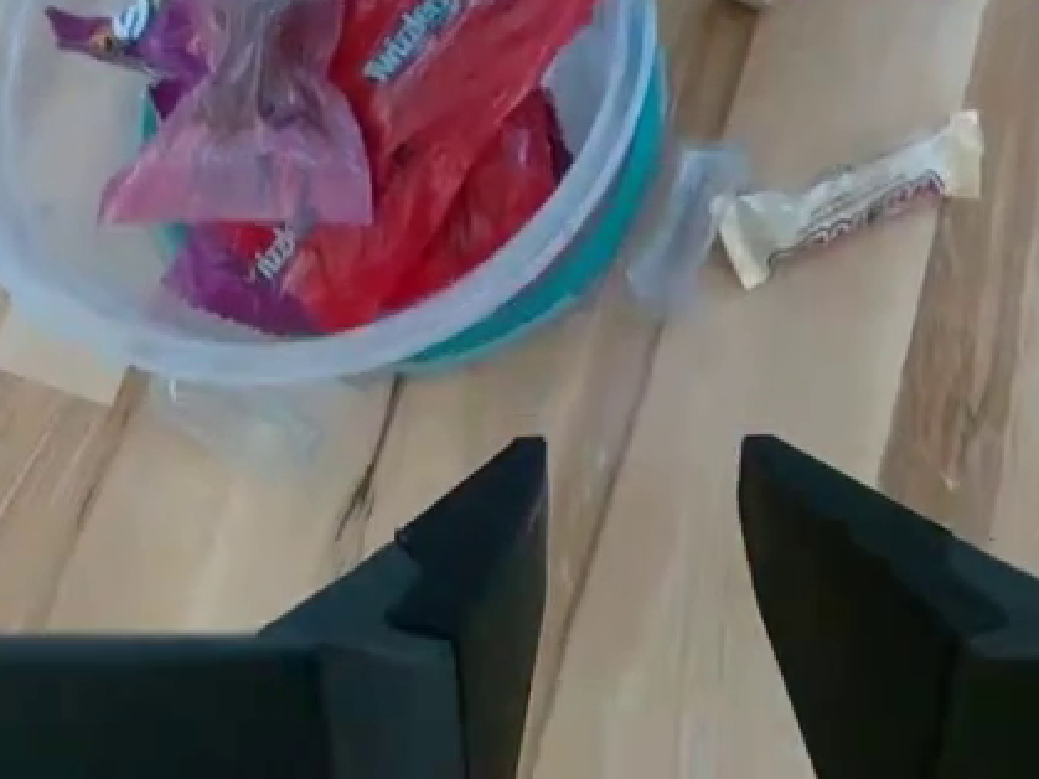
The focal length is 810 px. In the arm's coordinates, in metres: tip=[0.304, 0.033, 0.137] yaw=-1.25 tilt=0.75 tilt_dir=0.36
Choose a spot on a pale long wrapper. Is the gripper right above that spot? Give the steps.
Pale long wrapper: at (774, 224)
Spot straight below the gripper: (635, 583)
Offset right in the image ≈ 0.046 m
Offset up in the image ≈ 0.108 m
Image right, in the arm's axes = (cos(yaw), sin(yaw)) = (cos(-1.25), sin(-1.25)) = (0.315, -0.949)
Image up, in the arm's axes = (-sin(yaw), cos(yaw)) = (0.949, 0.315)
Move = offset right × image right + offset up × image up = 0.046 × (0.315, -0.949) + 0.108 × (0.949, 0.315) = (0.117, -0.010) m
Goal = tip + move = (0.304, 0.033) + (0.117, -0.010) = (0.421, 0.023) m
Distance to move = √(0.117² + (-0.010)²) = 0.117 m
Lined up (within 0.02 m)? 0.117 ≥ 0.02, so no
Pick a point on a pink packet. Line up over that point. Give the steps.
Pink packet: at (256, 157)
Spot straight below the gripper: (635, 583)
Offset right in the image ≈ -0.086 m
Offset up in the image ≈ 0.084 m
Image right, in the arm's axes = (cos(yaw), sin(yaw)) = (cos(-1.25), sin(-1.25)) = (0.315, -0.949)
Image up, in the arm's axes = (-sin(yaw), cos(yaw)) = (0.949, 0.315)
Move = offset right × image right + offset up × image up = -0.086 × (0.315, -0.949) + 0.084 × (0.949, 0.315) = (0.053, 0.108) m
Goal = tip + move = (0.304, 0.033) + (0.053, 0.108) = (0.357, 0.141) m
Distance to move = √(0.053² + 0.108²) = 0.120 m
Lined up already (within 0.02 m)? 0.120 ≥ 0.02, so no
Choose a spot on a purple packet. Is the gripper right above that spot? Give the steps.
Purple packet: at (145, 43)
Spot straight below the gripper: (635, 583)
Offset right in the image ≈ -0.124 m
Offset up in the image ≈ 0.125 m
Image right, in the arm's axes = (cos(yaw), sin(yaw)) = (cos(-1.25), sin(-1.25)) = (0.315, -0.949)
Image up, in the arm's axes = (-sin(yaw), cos(yaw)) = (0.949, 0.315)
Move = offset right × image right + offset up × image up = -0.124 × (0.315, -0.949) + 0.125 × (0.949, 0.315) = (0.080, 0.157) m
Goal = tip + move = (0.304, 0.033) + (0.080, 0.157) = (0.384, 0.190) m
Distance to move = √(0.080² + 0.157²) = 0.176 m
Lined up (within 0.02 m)? 0.176 ≥ 0.02, so no
